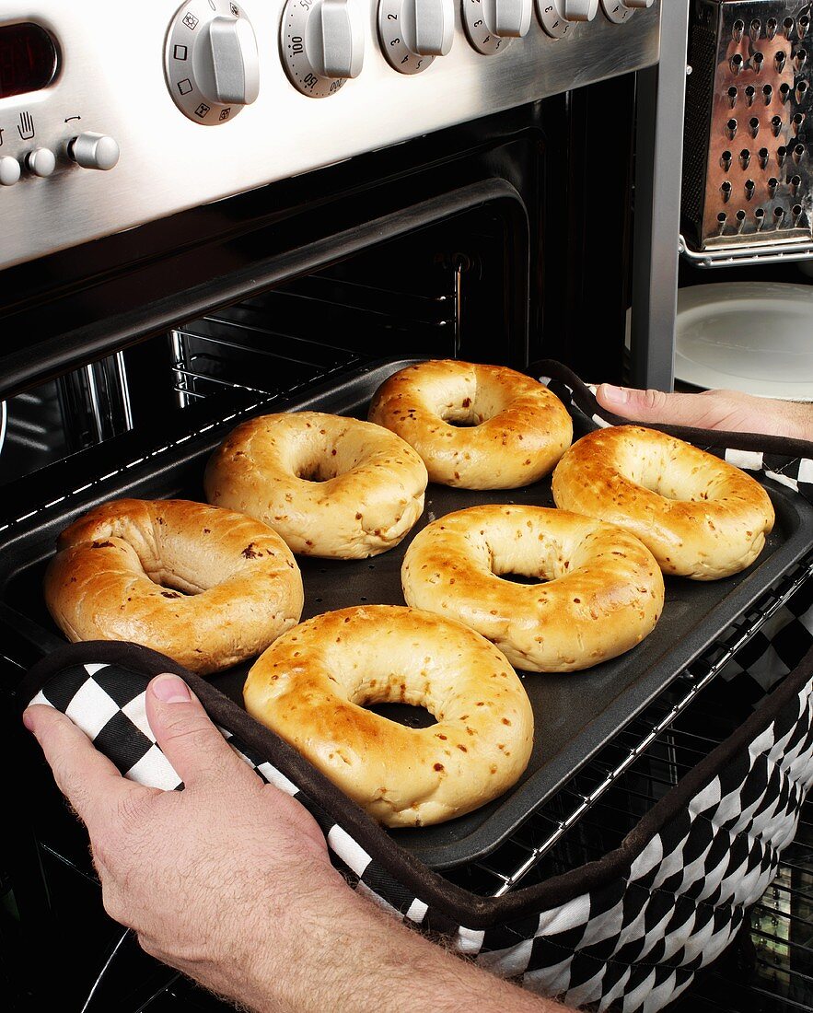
Query: Tell me how long the bagel at (407, 674) is, end to end. Tell me briefly.
Result: Roughly 10.5cm.
Query: Guess how far the bagel at (407, 674) is from the lens. Answer in a sentence.
Result: The depth is 61.7cm.
